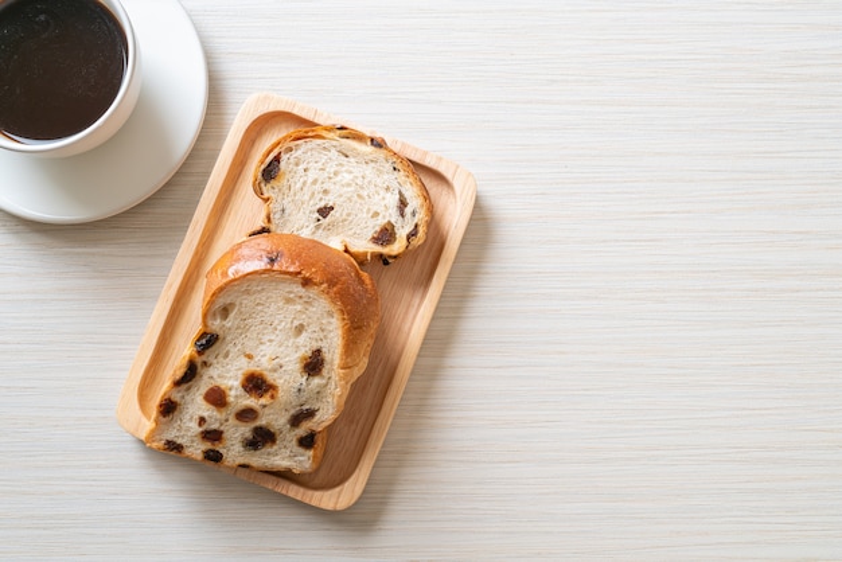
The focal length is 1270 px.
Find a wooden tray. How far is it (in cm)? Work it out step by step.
Position in the image: (392, 284)
Endpoints: (287, 494), (323, 114)
Size in pixels = √((323 - 287)² + (494 - 114)²) = 382 px
Physical size ≈ 22.0 cm
Depth = focal length · physical size / size in pixels = 1270 · 22.0 / 382 = 73.1 cm
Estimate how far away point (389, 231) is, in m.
0.712
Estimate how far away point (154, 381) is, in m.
0.731
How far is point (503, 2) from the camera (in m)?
0.757
